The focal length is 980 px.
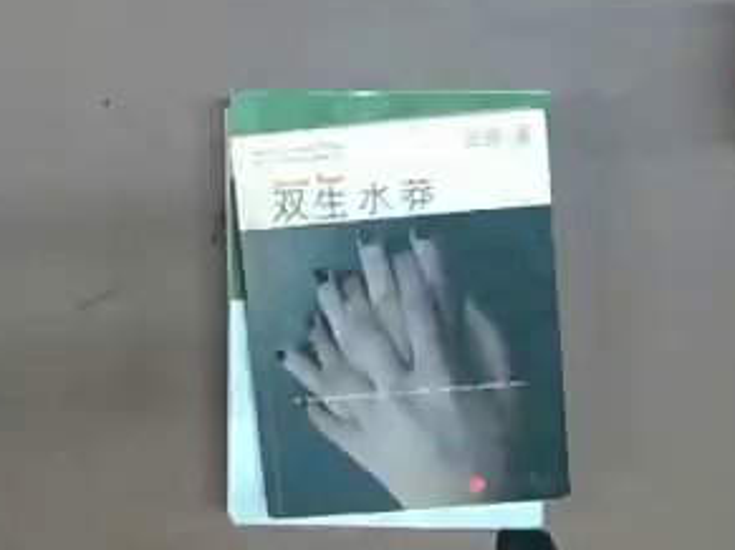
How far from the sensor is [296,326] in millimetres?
528

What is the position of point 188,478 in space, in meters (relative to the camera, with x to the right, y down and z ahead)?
(-0.108, 0.121, 0.587)

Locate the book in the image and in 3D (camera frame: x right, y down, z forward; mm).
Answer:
[415,341], at (25, 35, 533)

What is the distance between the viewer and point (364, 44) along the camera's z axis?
55.9 centimetres

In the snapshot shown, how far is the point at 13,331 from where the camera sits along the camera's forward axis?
56.4 centimetres

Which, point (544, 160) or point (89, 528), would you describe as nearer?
point (544, 160)

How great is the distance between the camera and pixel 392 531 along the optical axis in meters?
0.605

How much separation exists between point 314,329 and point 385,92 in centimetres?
13.4

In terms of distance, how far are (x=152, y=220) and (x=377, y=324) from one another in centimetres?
14.6

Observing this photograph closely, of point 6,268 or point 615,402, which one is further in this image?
point 615,402

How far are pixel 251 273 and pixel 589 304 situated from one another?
8.13 inches

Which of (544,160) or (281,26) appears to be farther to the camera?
(281,26)

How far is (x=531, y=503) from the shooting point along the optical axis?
0.568 metres

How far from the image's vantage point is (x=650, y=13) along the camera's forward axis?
1.872 ft

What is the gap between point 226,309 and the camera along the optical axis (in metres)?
0.575

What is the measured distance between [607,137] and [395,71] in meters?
0.130

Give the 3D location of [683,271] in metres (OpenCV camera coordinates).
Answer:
(0.184, -0.004, 0.596)

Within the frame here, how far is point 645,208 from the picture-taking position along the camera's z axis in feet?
1.931
